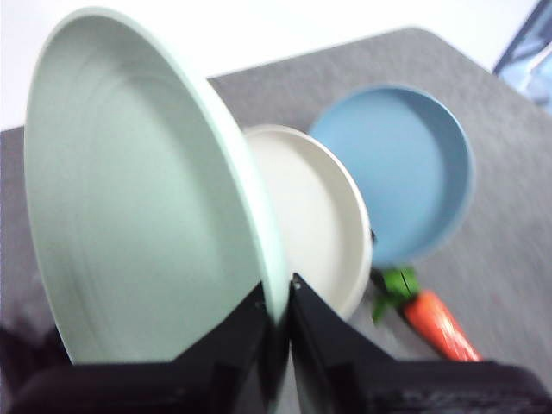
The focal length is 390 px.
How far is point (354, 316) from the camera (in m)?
0.432
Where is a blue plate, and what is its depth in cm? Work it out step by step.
Position in the image: (401, 144)
Endpoints: (365, 90), (440, 242)
Span in pixels = sqrt((440 - 365)^2 + (242 - 90)^2) = 169 px
Actual span: about 17.6 cm
Distance from the camera = focal length * actual span / span in pixels = 390 * 17.6 / 169 = 40.6 cm
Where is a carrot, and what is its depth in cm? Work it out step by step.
Position in the image: (428, 315)
Endpoints: (429, 343), (456, 321)
Span in pixels = sqrt((456 - 429)^2 + (343 - 321)^2) = 35 px
Actual span: about 3.6 cm
Distance from the camera = focal length * actual span / span in pixels = 390 * 3.6 / 35 = 40.1 cm
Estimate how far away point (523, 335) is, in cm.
45.3
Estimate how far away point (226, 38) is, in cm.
61.3
